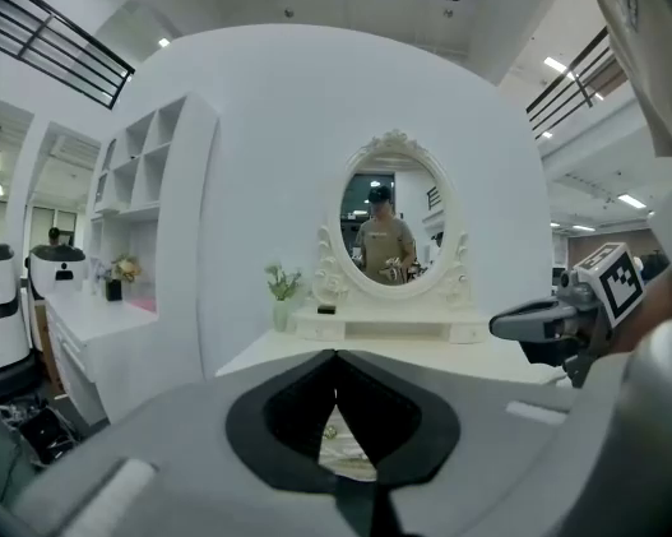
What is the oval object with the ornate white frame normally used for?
Looking at your reflection
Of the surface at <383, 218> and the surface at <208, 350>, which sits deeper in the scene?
The surface at <208, 350>.
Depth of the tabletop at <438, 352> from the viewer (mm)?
577 mm.
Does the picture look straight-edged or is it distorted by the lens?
It is distorted by a wide-angle lens, so straight edges such as the railings and walls look curved or tilted.
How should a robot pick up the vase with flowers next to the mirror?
Grip the vase gently around its body and keep it upright so that it doesn't tip and the flowers aren't crushed.
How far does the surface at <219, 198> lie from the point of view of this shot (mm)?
888 mm.
